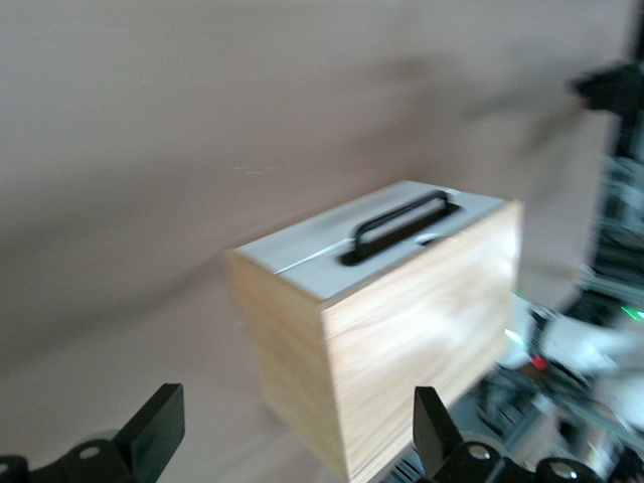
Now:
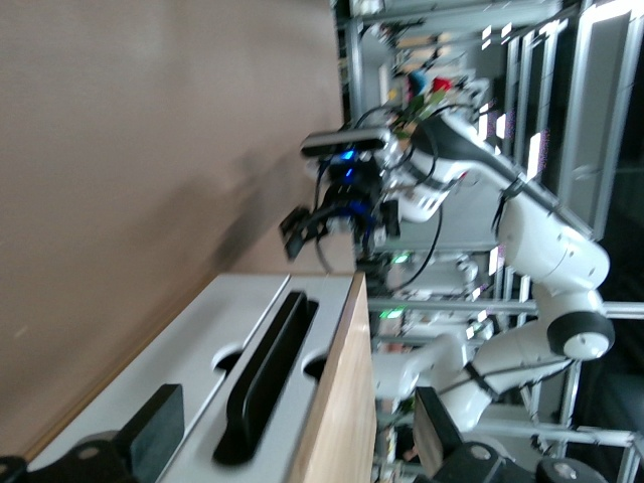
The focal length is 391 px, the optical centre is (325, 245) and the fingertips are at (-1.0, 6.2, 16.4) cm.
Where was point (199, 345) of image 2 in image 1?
[361, 215]
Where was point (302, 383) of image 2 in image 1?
[410, 245]
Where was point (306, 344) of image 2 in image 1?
[429, 228]
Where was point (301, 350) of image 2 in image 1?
[422, 230]
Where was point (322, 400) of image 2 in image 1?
[415, 255]
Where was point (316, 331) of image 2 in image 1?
[443, 223]
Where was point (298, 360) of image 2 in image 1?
[416, 234]
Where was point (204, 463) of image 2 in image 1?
[333, 260]
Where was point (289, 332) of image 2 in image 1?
[424, 219]
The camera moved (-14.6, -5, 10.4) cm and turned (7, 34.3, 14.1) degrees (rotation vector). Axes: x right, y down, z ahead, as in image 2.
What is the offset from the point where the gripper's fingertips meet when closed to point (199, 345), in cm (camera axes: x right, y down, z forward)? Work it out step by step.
Same point in image 1: (361, 215)
Lens distortion: small
Corrected for the turn = (361, 215) rotated by (-7, -34.3, -14.1) degrees = (107, 286)
Parallax in x = 107 − 199 = -92 px
Pixels from centre = 107 − 325 = -218 px
Depth = (focal length × move right − pixels from centre × move ahead) / parallax = (391 × (-14.6) − (-218) × 10.4) / (-92) = (-5708.6 − (-2267.2)) / (-92) = -3441.4 / (-92) = 37.4 cm
Right of the camera = (x − centre x) × depth / focal length = (199 − 325) × 37.4 / 391 = -12.1 cm
Down from the camera = (y − centre y) × depth / focal length = (345 − 245) × 37.4 / 391 = 9.6 cm
From the fingertips = (right, down, depth) − fingertips = (-12.1, 9.6, 37.4) − (-1.0, 6.2, 16.4) = (-11.1, 3.4, 21.0) cm
Would the fingertips close on that exact spot? no
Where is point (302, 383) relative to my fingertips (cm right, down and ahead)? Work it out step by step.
Same point in image 1: (410, 245)
Lens distortion: small
Corrected for the turn = (410, 245) rotated by (-7, -34.3, -14.1) degrees = (172, 304)
Parallax in x = 172 − 302 = -130 px
Pixels from centre = 172 − 325 = -153 px
Depth = (focal length × move right − pixels from centre × move ahead) / parallax = (391 × (-14.6) − (-153) × 10.4) / (-130) = (-5708.6 − (-1591.2)) / (-130) = -4117.4 / (-130) = 31.7 cm
Right of the camera = (x − centre x) × depth / focal length = (302 − 325) × 31.7 / 391 = -1.9 cm
Down from the camera = (y − centre y) × depth / focal length = (383 − 245) × 31.7 / 391 = 11.2 cm
From the fingertips = (right, down, depth) − fingertips = (-1.9, 11.2, 31.7) − (-1.0, 6.2, 16.4) = (-0.9, 5.0, 15.3) cm
Would the fingertips close on that exact spot? no
